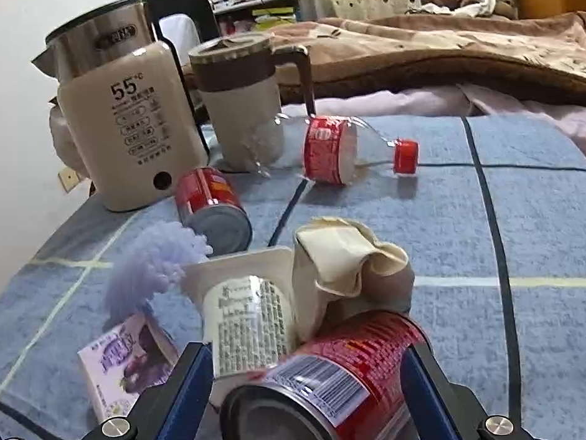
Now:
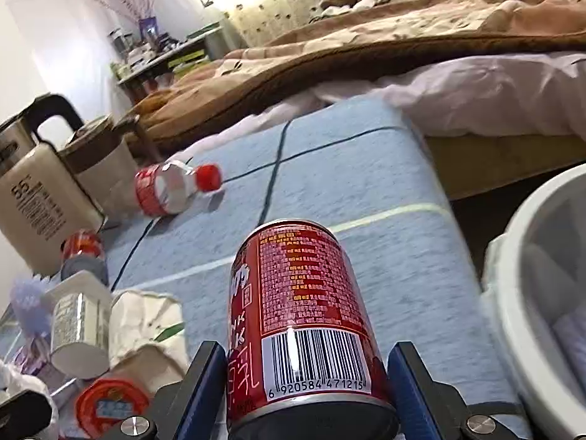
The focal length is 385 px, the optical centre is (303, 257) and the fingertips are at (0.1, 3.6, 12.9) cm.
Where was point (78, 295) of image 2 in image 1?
[262, 282]
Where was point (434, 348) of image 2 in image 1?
out of view
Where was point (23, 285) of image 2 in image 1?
[159, 240]
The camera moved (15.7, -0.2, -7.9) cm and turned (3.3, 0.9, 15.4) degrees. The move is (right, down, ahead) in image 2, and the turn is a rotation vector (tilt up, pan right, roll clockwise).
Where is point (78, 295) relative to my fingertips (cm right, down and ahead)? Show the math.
In image 1: (262, 282)
Lens distortion: too large to triangulate
Depth ≈ 25.9 cm
Right of the camera ≈ -17.4 cm
Down from the camera ≈ 2.9 cm
From the fingertips = (right, down, depth) - fingertips = (-17.4, 2.9, 25.9) - (0.1, 3.6, 12.9) = (-17.5, -0.7, 13.0) cm
If I closed now, would that point be between the fingertips? no
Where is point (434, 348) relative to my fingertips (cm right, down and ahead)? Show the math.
In image 1: out of view, so can't triangulate
Depth ≈ 17.3 cm
Right of the camera ≈ 6.2 cm
Down from the camera ≈ 4.4 cm
From the fingertips = (right, down, depth) - fingertips = (6.2, 4.4, 17.3) - (0.1, 3.6, 12.9) = (6.1, 0.8, 4.4) cm
If I closed now, would that point be between the fingertips? no
